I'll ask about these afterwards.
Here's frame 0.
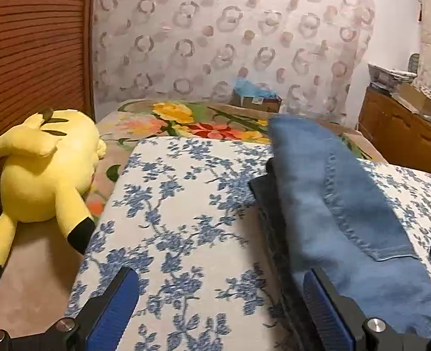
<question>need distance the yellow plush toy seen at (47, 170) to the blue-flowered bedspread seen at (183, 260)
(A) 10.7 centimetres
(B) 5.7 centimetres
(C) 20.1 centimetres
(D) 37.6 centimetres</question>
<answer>(D) 37.6 centimetres</answer>
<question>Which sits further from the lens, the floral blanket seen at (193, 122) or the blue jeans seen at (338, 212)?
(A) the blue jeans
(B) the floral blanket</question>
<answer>(B) the floral blanket</answer>
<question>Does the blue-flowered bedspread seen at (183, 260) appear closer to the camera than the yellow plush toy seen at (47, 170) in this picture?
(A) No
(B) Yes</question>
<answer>(B) Yes</answer>
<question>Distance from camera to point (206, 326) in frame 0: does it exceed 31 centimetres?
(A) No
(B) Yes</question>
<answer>(A) No</answer>
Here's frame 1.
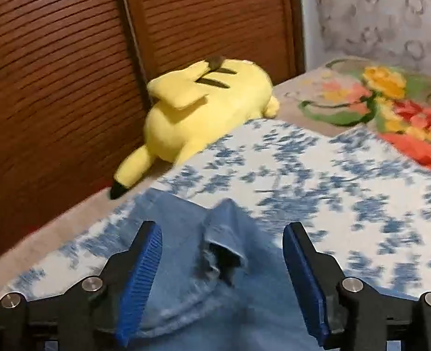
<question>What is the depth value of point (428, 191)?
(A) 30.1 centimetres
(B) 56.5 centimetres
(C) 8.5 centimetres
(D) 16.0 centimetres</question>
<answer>(A) 30.1 centimetres</answer>
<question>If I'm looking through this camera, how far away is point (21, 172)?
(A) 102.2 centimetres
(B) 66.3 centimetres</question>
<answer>(B) 66.3 centimetres</answer>
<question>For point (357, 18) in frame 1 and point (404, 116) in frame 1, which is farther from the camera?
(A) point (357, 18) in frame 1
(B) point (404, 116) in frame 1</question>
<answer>(A) point (357, 18) in frame 1</answer>
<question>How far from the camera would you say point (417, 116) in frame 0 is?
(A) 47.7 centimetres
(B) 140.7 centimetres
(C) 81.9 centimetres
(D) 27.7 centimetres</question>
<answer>(B) 140.7 centimetres</answer>
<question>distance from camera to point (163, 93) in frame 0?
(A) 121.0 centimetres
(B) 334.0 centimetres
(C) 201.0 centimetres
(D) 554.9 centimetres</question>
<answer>(C) 201.0 centimetres</answer>
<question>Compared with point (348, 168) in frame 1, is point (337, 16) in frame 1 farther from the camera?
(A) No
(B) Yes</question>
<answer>(B) Yes</answer>
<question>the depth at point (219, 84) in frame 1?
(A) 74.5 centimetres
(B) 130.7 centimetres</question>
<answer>(A) 74.5 centimetres</answer>
